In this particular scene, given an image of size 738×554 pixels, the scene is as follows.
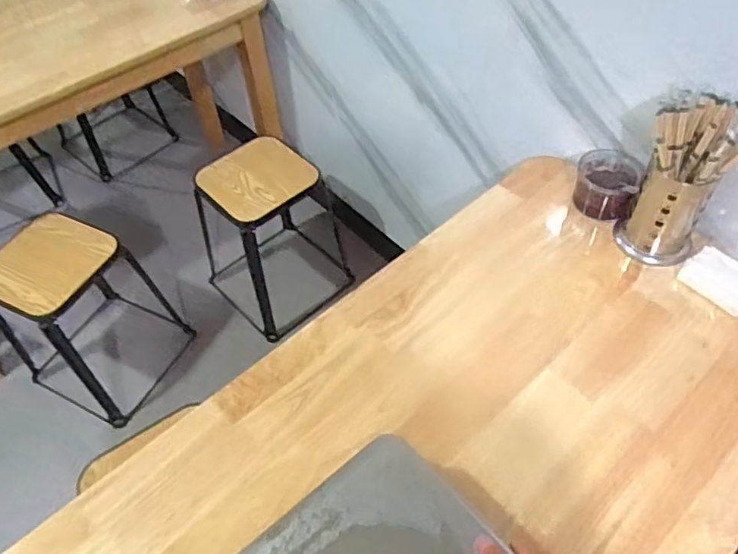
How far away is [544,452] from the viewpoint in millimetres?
772

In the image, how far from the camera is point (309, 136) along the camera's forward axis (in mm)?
1979

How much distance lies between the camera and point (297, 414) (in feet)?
2.708

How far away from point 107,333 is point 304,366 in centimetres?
127.0

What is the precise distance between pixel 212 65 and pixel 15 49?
31.38 inches

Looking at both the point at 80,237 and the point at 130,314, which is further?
the point at 130,314

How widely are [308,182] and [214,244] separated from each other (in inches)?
25.66

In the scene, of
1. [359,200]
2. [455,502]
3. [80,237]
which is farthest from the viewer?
[359,200]

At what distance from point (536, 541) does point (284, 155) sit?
4.015ft

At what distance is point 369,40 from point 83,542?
1.271 m

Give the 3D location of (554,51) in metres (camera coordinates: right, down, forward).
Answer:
(0.331, -0.401, 1.060)

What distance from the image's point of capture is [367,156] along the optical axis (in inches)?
72.54

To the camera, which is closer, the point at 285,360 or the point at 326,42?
the point at 285,360

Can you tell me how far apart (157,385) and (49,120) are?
0.784 meters

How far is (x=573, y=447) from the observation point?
0.776 m

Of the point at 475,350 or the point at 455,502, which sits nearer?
the point at 455,502

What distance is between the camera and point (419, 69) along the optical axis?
1427 mm

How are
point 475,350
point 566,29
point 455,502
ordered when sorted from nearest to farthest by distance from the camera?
point 455,502
point 475,350
point 566,29

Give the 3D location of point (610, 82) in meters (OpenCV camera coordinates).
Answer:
(0.410, -0.330, 1.008)

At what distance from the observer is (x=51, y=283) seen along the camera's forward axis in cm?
143.1

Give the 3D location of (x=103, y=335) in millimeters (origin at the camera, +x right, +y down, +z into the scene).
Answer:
(-849, 188, 1899)

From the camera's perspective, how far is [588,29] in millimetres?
997

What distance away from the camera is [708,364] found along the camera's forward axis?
33.23 inches
